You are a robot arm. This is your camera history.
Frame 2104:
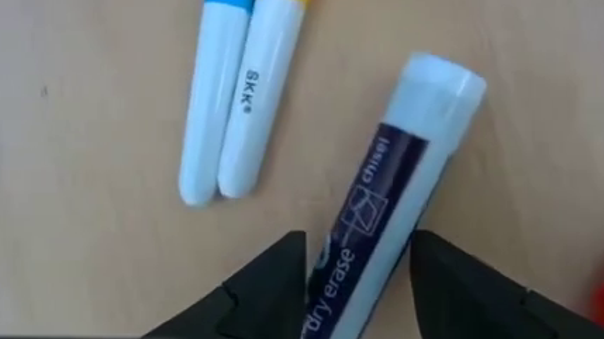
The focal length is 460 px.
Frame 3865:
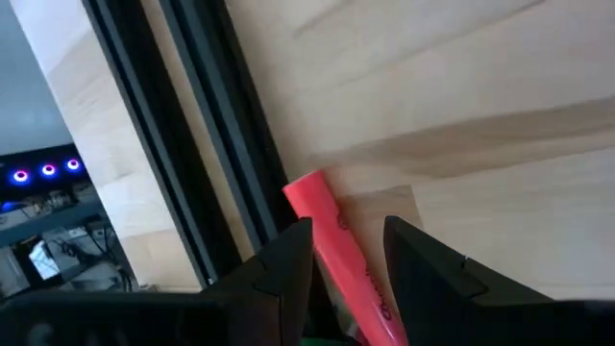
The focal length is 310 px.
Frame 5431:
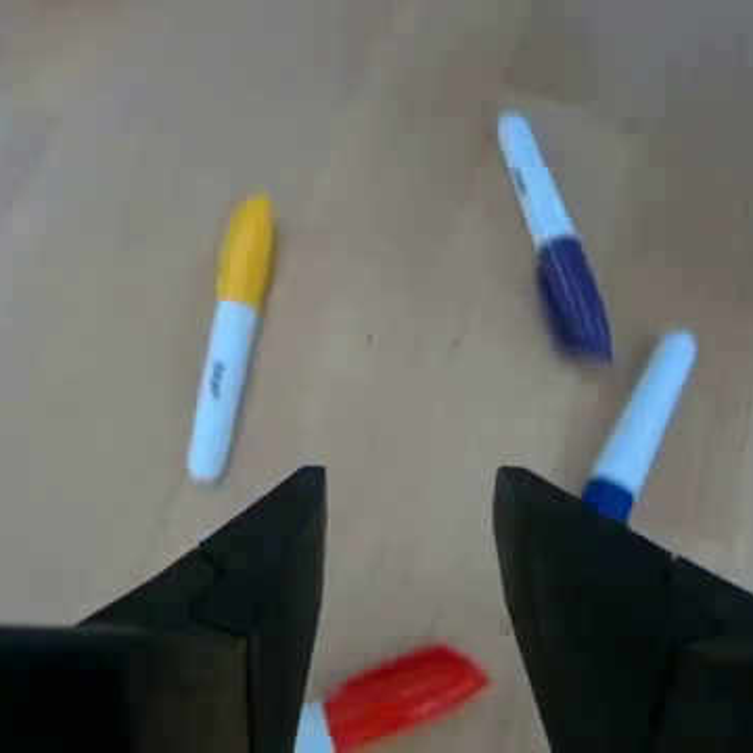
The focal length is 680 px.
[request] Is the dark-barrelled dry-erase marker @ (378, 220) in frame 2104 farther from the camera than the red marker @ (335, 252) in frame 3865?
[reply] no
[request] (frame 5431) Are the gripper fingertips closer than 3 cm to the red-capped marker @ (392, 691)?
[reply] no
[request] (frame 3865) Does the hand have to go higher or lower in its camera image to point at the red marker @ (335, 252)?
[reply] down
